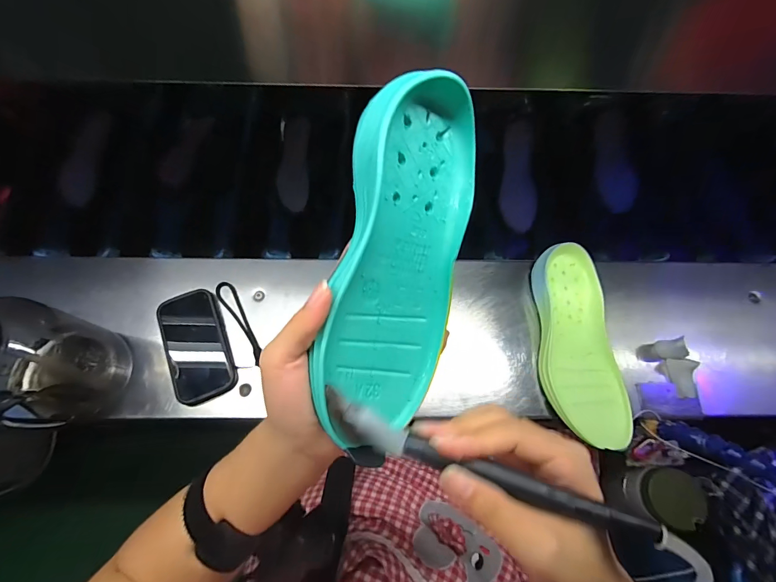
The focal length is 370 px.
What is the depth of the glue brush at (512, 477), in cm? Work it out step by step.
Edges: (326, 402), (660, 542)
True size parallel to the image plane ≈ 18.3 cm
Size in the image = √((660 − 326)² + (542 − 402)²) = 362 px
Depth = focal length × true size ÷ size in the image = 370 × 18.3 ÷ 362 = 18.7 cm
